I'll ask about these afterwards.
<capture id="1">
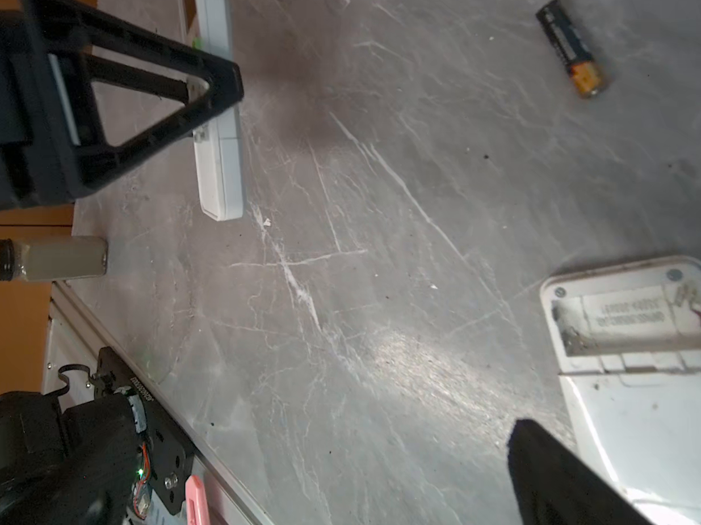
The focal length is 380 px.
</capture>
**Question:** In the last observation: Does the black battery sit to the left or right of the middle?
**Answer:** Right.

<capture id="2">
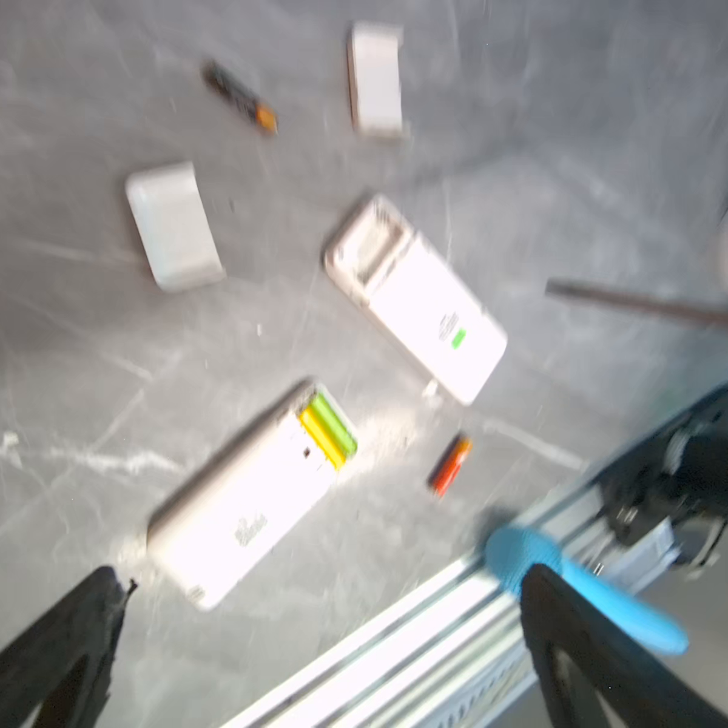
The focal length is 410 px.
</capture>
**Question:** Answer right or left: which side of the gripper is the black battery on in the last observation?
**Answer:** Left.

